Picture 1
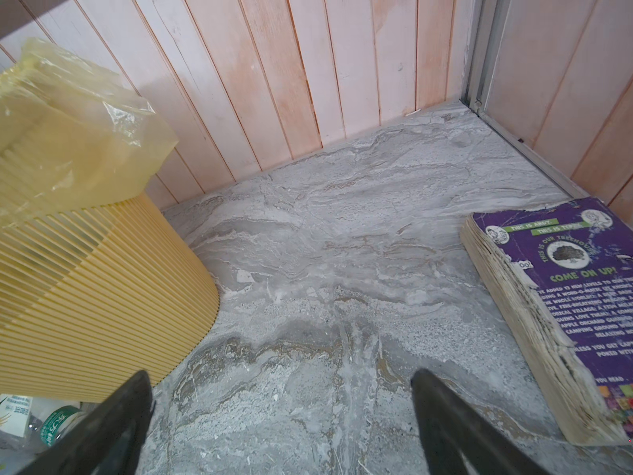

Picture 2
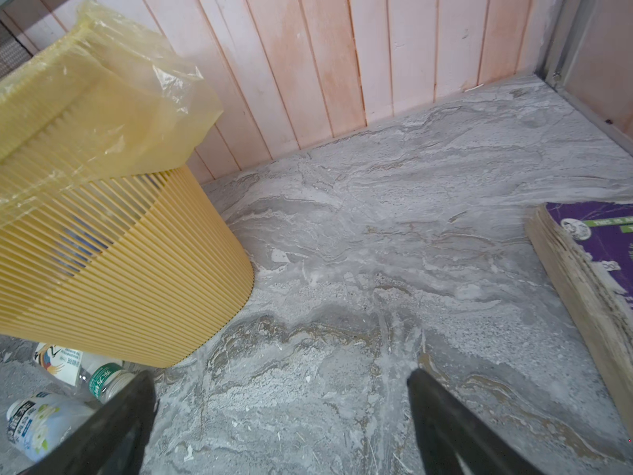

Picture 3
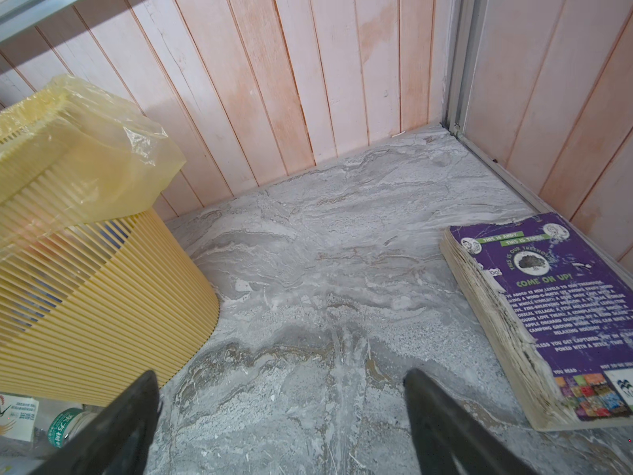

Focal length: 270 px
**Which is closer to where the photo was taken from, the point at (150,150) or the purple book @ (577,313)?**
The point at (150,150)

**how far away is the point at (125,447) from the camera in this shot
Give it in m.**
Approx. 0.069 m

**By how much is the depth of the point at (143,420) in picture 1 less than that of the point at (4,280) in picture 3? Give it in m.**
0.083 m

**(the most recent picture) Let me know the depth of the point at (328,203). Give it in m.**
Approx. 0.486 m

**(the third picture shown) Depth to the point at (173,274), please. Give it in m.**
Approx. 0.293 m

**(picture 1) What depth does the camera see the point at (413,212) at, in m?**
Approx. 0.390 m

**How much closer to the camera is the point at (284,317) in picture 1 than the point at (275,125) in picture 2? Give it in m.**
0.171 m

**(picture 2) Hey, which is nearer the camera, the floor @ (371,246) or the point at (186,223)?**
The point at (186,223)

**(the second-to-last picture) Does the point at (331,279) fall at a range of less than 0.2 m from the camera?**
No

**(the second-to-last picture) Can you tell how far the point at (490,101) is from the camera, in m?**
Approx. 0.445 m

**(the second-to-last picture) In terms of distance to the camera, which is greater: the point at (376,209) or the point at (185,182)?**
The point at (376,209)

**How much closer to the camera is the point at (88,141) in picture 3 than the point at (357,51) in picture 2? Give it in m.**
0.258 m

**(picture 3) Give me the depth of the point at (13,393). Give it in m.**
Approx. 0.308 m

